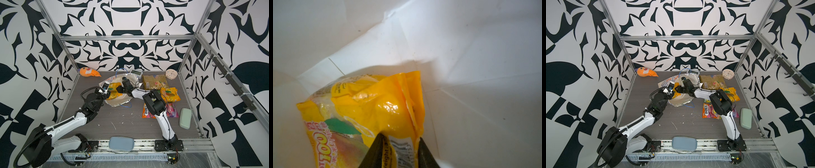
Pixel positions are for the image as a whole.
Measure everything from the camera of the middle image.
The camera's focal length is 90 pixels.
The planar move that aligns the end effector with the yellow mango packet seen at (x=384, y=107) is 1 centimeter to the left and 4 centimeters up.
